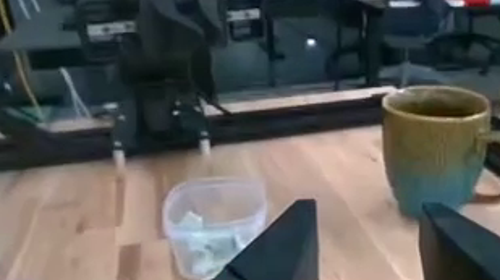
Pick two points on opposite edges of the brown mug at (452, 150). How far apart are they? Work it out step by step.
Physical span: about 12.1 cm
Endpoints: (441, 85), (462, 205)
Span in the image = sqrt((462 - 441)^2 + (205 - 85)^2) = 122 px
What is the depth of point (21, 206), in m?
0.545
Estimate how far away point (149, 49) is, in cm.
49.9
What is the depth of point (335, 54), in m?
3.758
